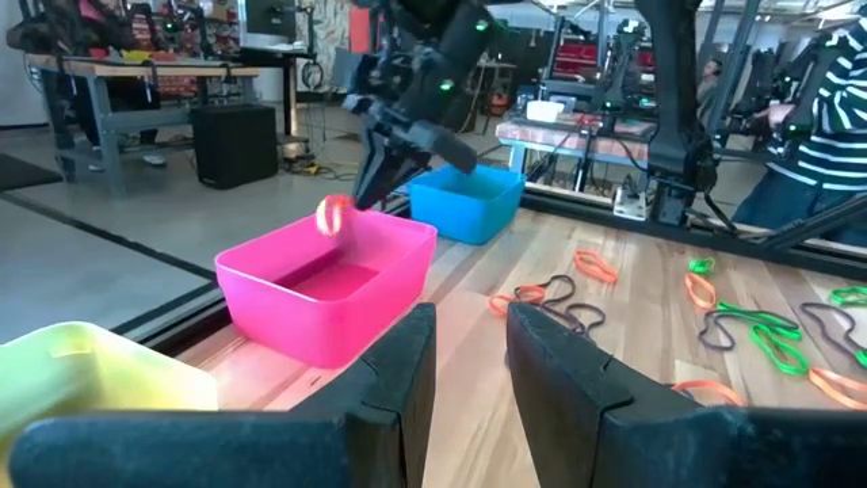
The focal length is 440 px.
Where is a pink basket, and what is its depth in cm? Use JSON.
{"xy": [295, 319], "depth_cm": 32.1}
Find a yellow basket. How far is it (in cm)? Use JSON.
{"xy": [76, 370], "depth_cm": 25.2}
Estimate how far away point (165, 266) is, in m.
2.167
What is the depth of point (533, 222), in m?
0.700
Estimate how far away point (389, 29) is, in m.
0.366
